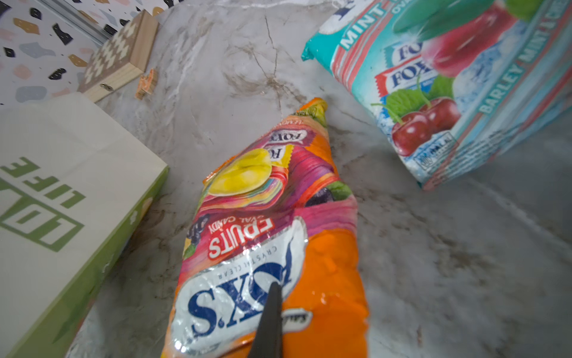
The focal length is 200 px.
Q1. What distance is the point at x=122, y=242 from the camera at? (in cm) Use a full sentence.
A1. The distance from the camera to the point at x=122, y=242 comes out to 18.4 cm.

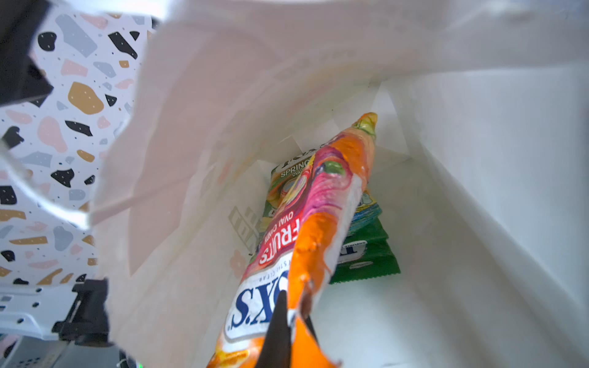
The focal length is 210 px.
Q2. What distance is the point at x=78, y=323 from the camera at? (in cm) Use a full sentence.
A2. The distance from the camera to the point at x=78, y=323 comes out to 28.9 cm.

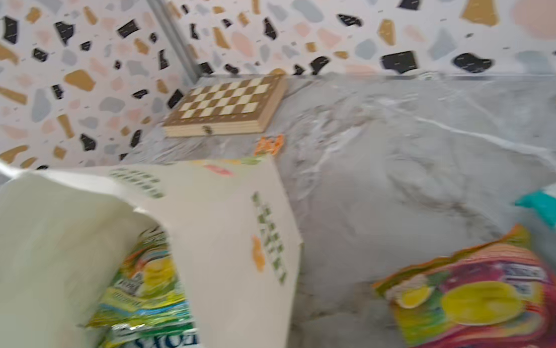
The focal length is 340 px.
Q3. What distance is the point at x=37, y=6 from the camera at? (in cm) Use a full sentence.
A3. The distance from the camera to the point at x=37, y=6 comes out to 62.7 cm.

